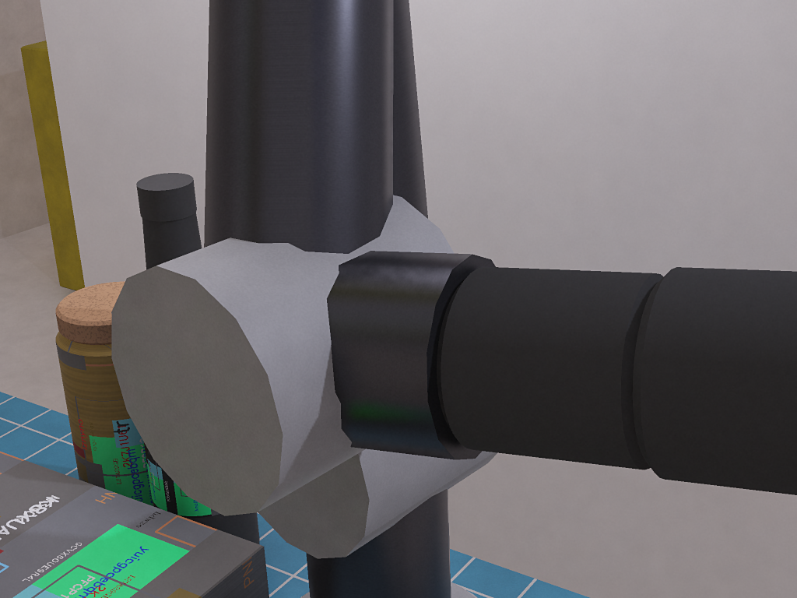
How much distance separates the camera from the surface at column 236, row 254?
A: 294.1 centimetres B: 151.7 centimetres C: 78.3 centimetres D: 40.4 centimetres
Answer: D: 40.4 centimetres
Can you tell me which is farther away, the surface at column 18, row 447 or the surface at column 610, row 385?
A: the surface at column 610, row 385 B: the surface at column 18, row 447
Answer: B: the surface at column 18, row 447
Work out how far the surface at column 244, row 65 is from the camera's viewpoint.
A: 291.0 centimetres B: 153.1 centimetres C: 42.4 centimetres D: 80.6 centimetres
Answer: C: 42.4 centimetres
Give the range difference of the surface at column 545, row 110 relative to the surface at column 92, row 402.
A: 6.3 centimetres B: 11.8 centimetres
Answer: B: 11.8 centimetres
